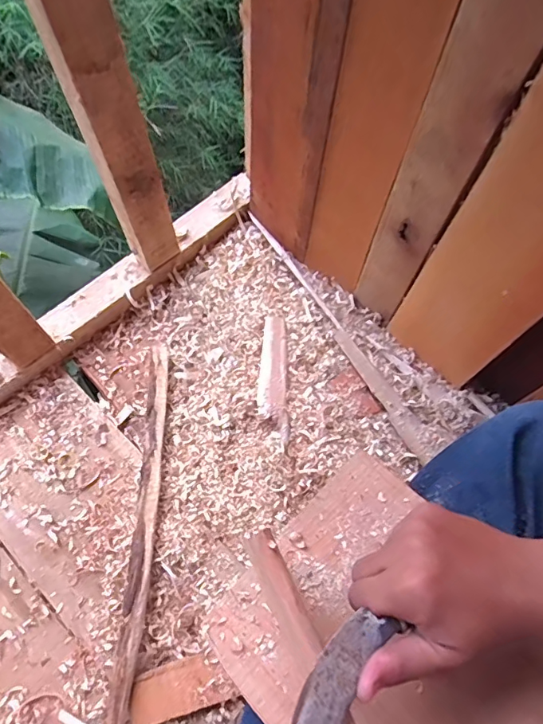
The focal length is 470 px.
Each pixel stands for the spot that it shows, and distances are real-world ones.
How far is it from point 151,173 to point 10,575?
18.34 inches

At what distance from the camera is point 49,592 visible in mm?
489

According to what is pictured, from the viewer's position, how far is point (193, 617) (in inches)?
18.96

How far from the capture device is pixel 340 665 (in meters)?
0.228

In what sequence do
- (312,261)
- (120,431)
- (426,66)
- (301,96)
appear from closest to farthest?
1. (426,66)
2. (301,96)
3. (120,431)
4. (312,261)

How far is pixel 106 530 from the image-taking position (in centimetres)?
51.7

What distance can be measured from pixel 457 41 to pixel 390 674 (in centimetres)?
39.6

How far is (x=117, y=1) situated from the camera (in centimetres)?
213.3

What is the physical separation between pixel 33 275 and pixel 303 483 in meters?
1.513

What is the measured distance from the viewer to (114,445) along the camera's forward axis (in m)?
0.557

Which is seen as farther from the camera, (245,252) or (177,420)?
(245,252)

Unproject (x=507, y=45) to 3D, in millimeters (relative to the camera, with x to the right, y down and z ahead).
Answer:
(149, -200, 317)

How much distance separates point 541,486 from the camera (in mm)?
356

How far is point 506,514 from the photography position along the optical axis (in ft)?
1.160

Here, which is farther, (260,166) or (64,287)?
(64,287)

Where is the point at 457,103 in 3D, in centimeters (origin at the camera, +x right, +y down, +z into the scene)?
(13.7, -19.0, 36.6)

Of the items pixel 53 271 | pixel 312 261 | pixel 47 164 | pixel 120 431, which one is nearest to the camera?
pixel 120 431

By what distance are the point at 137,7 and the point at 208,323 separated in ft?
7.002

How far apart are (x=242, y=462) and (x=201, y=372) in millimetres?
128

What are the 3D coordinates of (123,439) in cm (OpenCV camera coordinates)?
(-18.2, 9.5, 56.3)

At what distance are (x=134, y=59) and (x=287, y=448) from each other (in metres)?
2.416

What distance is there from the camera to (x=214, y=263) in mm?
659

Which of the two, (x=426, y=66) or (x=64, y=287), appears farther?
(x=64, y=287)
